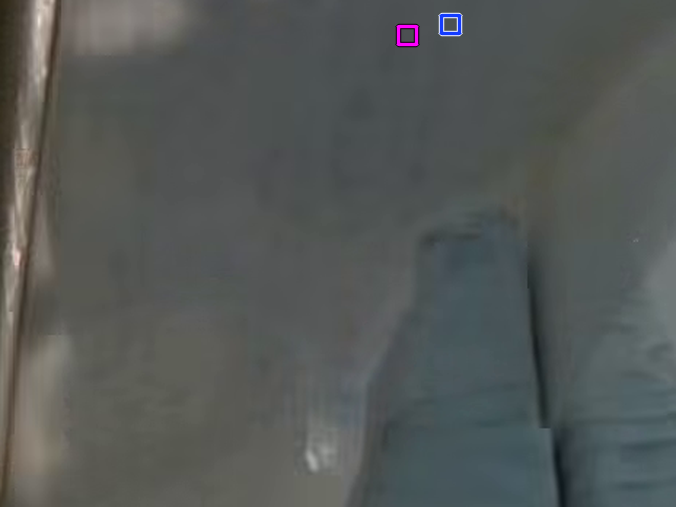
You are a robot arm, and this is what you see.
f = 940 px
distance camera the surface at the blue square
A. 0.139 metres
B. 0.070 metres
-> A
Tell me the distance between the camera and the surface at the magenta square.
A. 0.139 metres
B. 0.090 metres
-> A
